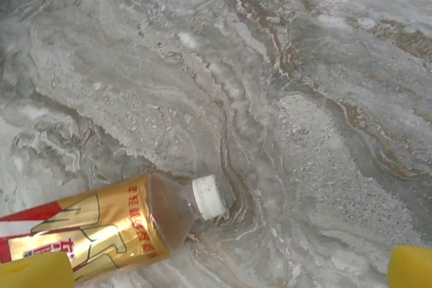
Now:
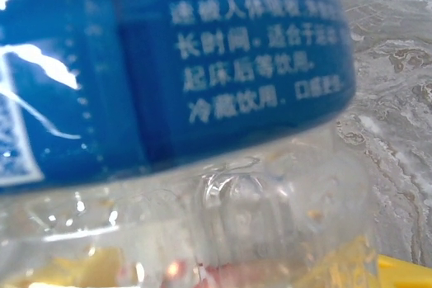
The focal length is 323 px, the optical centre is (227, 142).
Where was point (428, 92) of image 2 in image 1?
[237, 0]
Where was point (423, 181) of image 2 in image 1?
[230, 87]
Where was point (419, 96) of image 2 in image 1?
[230, 6]
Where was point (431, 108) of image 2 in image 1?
[239, 16]
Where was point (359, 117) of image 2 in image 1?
[178, 35]
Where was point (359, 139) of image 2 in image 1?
[178, 57]
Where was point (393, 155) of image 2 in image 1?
[207, 67]
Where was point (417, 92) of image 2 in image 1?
[229, 2]
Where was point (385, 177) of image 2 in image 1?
[200, 89]
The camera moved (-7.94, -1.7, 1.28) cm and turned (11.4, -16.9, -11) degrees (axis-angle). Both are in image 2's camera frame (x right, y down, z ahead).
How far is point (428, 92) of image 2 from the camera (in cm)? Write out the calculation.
In image 1: (237, 0)
Lens distortion: small
Without the rotation = (237, 0) rotated by (-11.4, 16.9, 11) degrees = (354, 79)
Shift in x = 354 - 428 = -74 px
Pixels from centre = 354 - 227 = 127 px
Depth = (focal length · move right - pixels from centre · move ahead) / shift = (323 · (-7.94) - 127 · 1.28) / (-74) = (-2564.62 - 162.56) / (-74) = -2727.18 / (-74) = 36.9 cm
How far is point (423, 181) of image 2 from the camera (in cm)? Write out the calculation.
In image 1: (230, 87)
Lens distortion: small
Without the rotation = (230, 87) rotated by (-11.4, 16.9, 11) degrees = (332, 162)
Shift in x = 332 - 423 = -91 px
Pixels from centre = 332 - 227 = 105 px
Depth = (focal length · move right - pixels from centre · move ahead) / shift = (323 · (-7.94) - 105 · 1.28) / (-91) = (-2564.62 - 134.4) / (-91) = -2699.02 / (-91) = 29.7 cm
